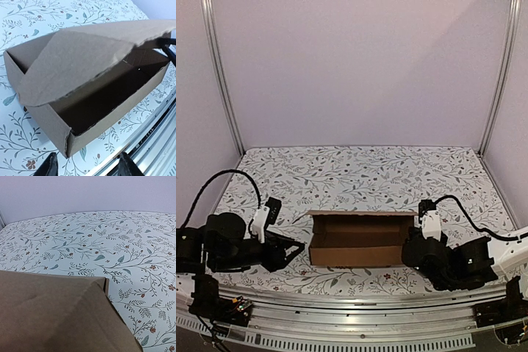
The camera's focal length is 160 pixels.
The camera is separated from the aluminium rail at (164, 155) by 13.0 in.
The camera is separated from pixel (58, 25) by 15.4 in.
The camera is separated from pixel (140, 175) by 2.7 in.
The camera is separated from pixel (115, 151) by 11.5 in.
